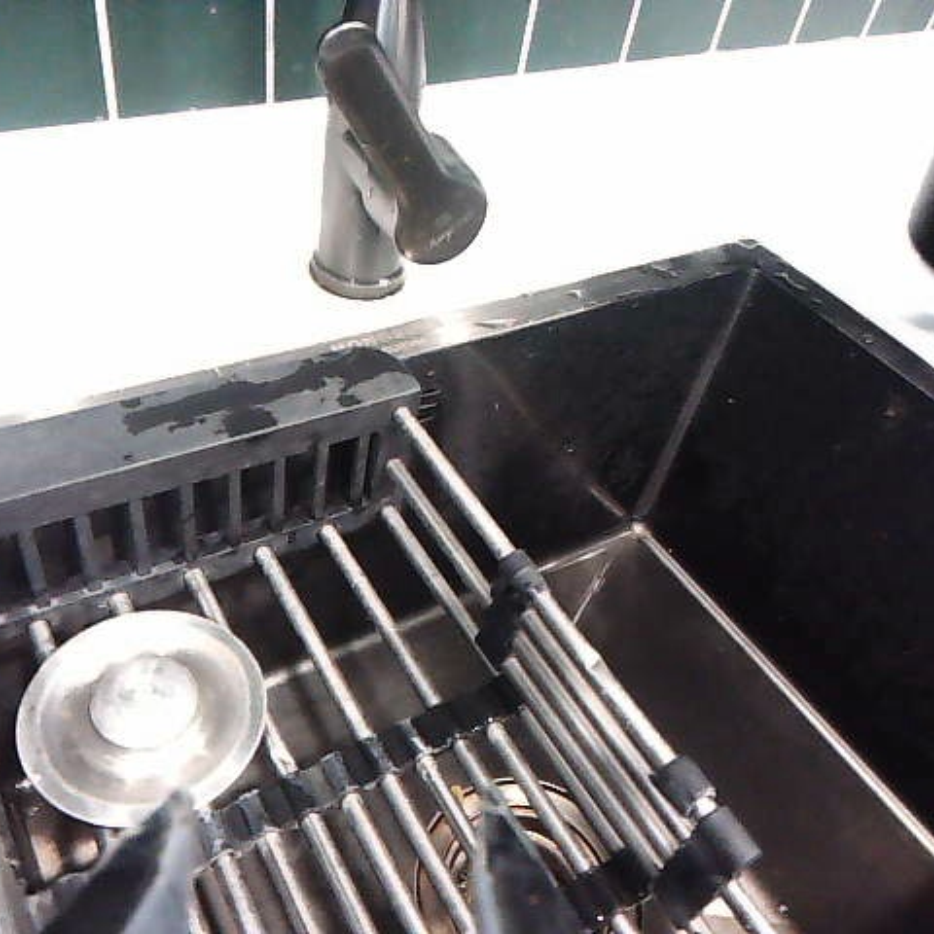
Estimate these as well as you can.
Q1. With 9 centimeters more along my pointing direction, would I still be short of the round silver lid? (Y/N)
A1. Y.

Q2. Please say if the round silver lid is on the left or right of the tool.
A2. Left.

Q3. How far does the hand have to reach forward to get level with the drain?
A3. 15.7 centimeters.

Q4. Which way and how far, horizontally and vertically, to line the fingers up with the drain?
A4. Right: 1.7 centimeters / down: 20.2 centimeters.

